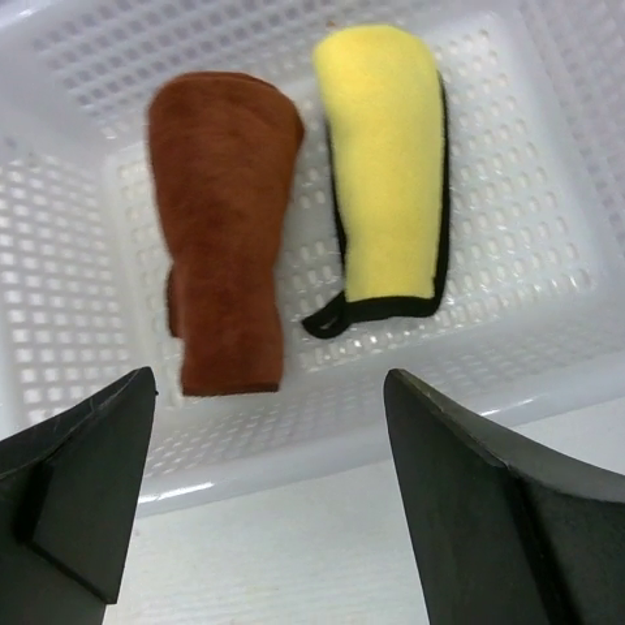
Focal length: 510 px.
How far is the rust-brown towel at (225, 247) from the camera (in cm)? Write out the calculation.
True size ≈ 17.2 cm
Opposite edges: (225, 72), (225, 395)
Size in pixels = 395 − 72 = 323 px
Depth = focal length × true size / size in pixels = 510 × 17.2 / 323 = 27.2 cm
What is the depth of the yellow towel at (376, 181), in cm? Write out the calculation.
True size ≈ 6.4 cm
Opposite edges: (332, 180), (448, 185)
Size in pixels = √((448 − 332)² + (185 − 180)²) = 116 px
Depth = focal length × true size / size in pixels = 510 × 6.4 / 116 = 28.1 cm
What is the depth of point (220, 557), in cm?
30.5
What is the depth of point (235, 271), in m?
0.262
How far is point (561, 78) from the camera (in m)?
0.287
